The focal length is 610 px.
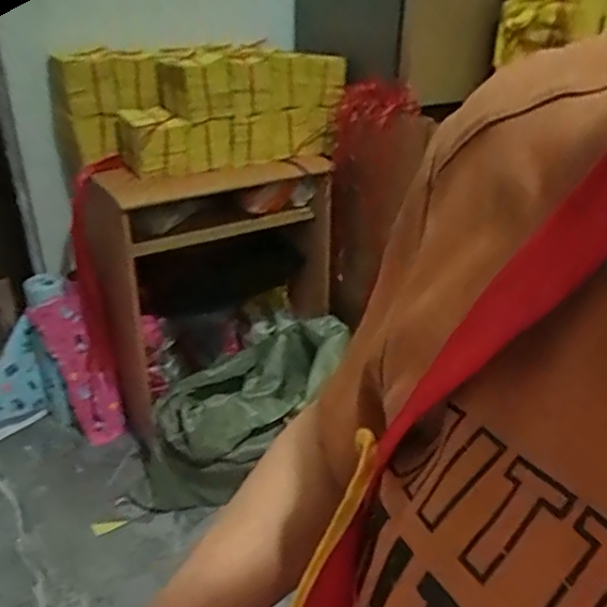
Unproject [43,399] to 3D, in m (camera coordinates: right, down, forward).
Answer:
(-0.825, 0.303, 1.948)

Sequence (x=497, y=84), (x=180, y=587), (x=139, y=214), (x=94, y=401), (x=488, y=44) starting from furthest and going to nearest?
(x=94, y=401)
(x=488, y=44)
(x=139, y=214)
(x=180, y=587)
(x=497, y=84)

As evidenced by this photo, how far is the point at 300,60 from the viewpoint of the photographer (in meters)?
1.724

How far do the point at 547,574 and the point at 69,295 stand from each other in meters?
1.808

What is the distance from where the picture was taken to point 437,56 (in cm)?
160.3

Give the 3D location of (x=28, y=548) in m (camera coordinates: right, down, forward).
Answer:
(-0.702, 0.626, 1.568)

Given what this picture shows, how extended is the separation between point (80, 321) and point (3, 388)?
1.079 feet

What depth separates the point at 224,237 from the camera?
1740mm

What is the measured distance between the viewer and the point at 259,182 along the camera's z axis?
174.2 centimetres

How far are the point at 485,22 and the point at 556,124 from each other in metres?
1.674

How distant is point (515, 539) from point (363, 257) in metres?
1.719

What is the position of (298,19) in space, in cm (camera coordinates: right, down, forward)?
(-1.7, -99.3, 215.1)

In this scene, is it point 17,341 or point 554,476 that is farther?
point 17,341

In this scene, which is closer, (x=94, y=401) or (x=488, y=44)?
(x=488, y=44)

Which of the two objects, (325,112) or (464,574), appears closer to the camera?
(464,574)

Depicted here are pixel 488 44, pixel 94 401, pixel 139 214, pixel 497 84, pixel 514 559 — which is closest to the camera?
pixel 514 559

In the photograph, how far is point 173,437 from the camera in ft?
4.921

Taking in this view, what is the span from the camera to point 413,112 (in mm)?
1616

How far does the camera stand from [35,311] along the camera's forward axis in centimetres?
180.7

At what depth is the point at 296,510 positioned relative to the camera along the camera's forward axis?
341 millimetres

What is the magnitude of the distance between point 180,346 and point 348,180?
731mm

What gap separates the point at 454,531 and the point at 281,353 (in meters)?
1.602

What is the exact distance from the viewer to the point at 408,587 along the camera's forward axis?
161mm
